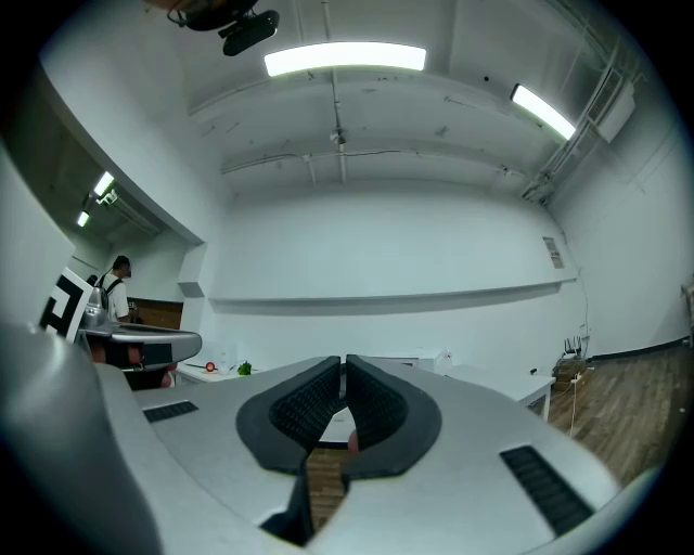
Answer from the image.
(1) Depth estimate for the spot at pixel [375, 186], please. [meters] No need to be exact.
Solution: about 1.9 m
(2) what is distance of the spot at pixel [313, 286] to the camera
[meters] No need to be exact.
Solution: about 1.5 m
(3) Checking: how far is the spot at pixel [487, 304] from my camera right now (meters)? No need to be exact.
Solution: about 1.5 m
